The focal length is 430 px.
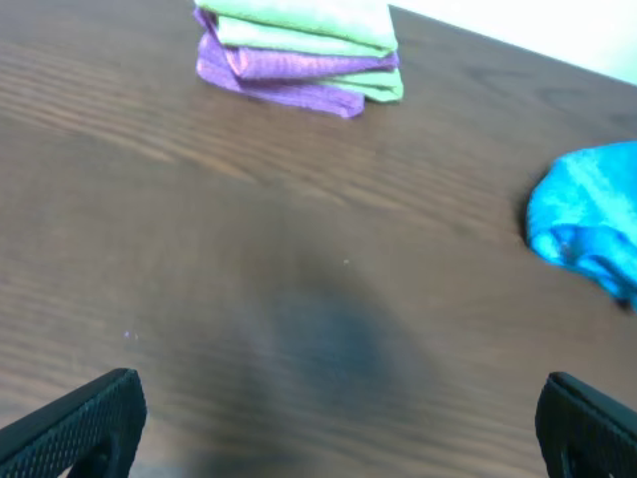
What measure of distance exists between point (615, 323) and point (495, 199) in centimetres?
13.7

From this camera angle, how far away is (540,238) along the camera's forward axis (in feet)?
1.135

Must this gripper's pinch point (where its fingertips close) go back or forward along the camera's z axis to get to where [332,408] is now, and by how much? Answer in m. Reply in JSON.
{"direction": "forward", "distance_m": 0.153}

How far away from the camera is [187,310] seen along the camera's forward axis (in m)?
0.263

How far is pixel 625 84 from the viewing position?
0.572 metres

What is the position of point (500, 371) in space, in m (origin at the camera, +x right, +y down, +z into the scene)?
(0.123, 0.089, 0.285)

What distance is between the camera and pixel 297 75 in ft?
1.159

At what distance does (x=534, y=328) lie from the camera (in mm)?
311

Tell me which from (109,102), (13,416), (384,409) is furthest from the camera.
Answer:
(109,102)

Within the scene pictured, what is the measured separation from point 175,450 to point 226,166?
0.653 ft

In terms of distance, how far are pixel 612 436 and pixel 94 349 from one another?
0.799 feet

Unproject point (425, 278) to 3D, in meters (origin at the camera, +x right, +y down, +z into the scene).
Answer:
(0.079, 0.029, 0.315)

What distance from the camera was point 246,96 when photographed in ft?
1.262

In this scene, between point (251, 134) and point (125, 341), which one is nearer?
point (125, 341)

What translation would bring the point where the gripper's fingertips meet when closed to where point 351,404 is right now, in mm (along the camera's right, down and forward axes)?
(16, 63, 157)

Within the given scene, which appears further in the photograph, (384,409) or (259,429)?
(384,409)

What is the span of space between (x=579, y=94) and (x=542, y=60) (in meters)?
0.071

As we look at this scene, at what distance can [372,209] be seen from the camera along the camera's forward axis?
342mm

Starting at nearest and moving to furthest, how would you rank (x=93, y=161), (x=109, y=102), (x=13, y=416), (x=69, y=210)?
(x=13, y=416) → (x=69, y=210) → (x=93, y=161) → (x=109, y=102)

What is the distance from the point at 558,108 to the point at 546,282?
10.37 inches

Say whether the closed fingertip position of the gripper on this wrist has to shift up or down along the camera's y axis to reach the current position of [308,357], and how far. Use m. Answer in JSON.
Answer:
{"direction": "down", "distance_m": 0.038}

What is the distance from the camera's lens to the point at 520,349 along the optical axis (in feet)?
0.977

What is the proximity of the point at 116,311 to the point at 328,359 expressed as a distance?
12.8 centimetres

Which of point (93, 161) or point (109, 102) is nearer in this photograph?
point (93, 161)

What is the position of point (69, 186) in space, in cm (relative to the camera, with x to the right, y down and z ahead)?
(-16.7, -3.5, 29.5)

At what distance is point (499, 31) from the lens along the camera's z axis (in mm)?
571

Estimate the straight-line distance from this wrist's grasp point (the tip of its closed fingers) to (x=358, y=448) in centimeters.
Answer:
16.8
